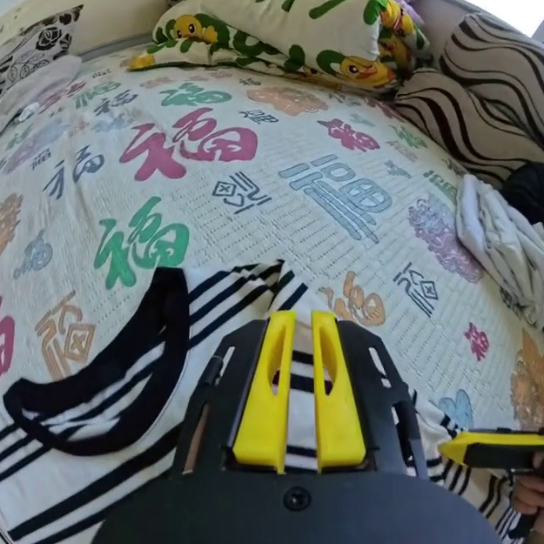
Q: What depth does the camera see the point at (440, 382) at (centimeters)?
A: 24.0cm
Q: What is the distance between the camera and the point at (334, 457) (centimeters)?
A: 5.3cm
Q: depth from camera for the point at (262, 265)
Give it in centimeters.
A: 27.5cm
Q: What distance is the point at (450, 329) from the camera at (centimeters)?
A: 28.3cm
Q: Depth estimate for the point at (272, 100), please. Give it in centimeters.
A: 57.7cm
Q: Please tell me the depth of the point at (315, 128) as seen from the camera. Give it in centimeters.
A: 51.5cm
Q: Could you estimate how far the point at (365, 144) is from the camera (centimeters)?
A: 52.0cm
